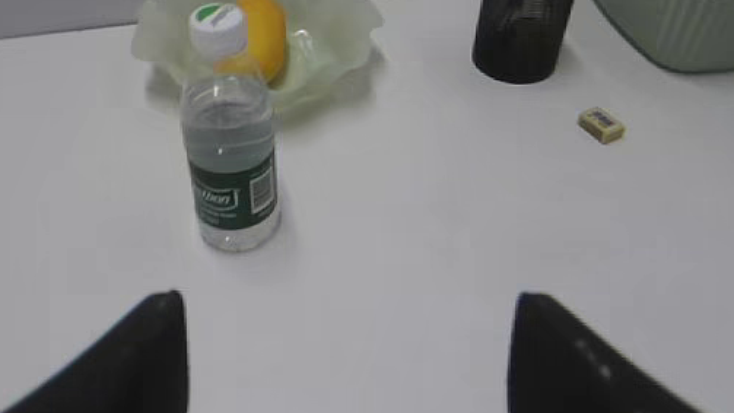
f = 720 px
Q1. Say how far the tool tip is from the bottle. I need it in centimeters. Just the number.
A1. 32

